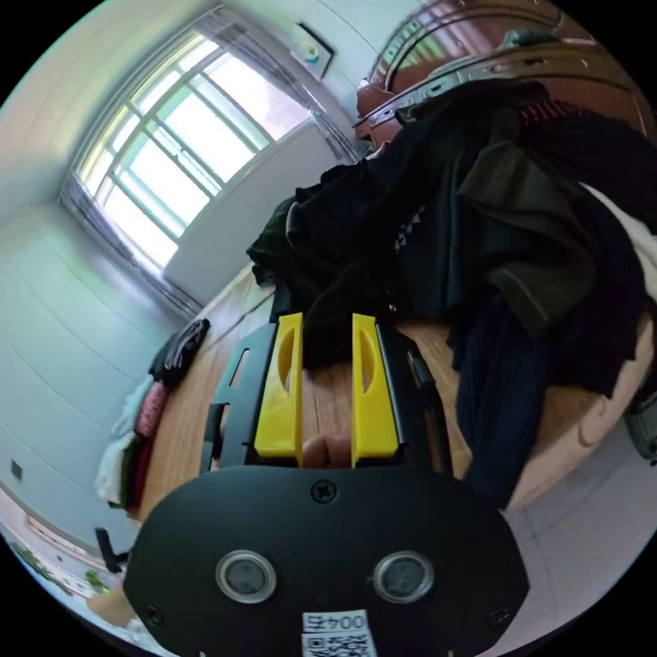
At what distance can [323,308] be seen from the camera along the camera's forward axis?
0.332 metres

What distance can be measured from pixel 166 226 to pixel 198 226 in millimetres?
535

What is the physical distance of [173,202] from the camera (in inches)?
80.00

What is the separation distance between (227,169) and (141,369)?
2.459m

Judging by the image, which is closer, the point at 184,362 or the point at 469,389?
the point at 469,389

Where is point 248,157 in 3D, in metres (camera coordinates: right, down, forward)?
(-0.885, -1.882, 1.886)

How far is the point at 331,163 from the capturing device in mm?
1960

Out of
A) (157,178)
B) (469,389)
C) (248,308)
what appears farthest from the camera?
(157,178)

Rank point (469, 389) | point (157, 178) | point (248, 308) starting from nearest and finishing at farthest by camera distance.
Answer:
point (469, 389), point (248, 308), point (157, 178)

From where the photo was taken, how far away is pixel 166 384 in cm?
109.9

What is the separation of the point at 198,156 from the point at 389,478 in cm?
297.0

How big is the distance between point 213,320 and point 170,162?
2.158 metres

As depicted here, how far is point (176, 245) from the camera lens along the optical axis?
232.5 cm

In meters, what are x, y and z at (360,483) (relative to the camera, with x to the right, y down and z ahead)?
(0.008, 0.039, 0.047)

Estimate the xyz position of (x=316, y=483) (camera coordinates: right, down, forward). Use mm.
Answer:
(-3, 39, 47)

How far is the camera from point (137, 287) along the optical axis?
7.697 feet

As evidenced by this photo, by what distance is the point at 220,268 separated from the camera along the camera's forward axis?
2.525 m

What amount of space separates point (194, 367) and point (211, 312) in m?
0.689

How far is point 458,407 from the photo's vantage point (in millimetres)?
184

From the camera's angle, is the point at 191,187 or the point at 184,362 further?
the point at 191,187

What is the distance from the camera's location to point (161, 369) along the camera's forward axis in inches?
40.21

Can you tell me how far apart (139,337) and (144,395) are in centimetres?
159.5
